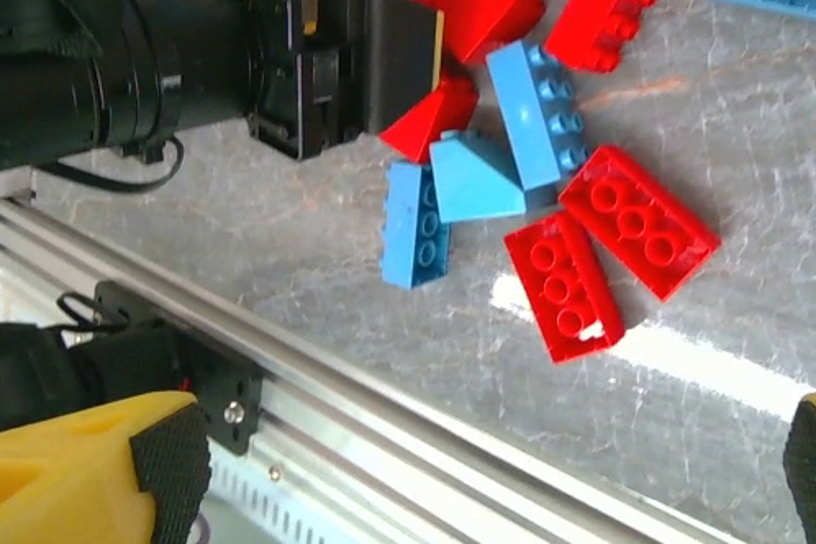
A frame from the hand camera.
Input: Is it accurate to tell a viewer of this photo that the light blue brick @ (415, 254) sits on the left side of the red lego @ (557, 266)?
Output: Yes.
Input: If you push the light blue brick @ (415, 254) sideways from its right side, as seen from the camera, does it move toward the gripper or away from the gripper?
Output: Away from the gripper.
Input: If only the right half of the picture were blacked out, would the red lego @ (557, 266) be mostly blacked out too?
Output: Yes.
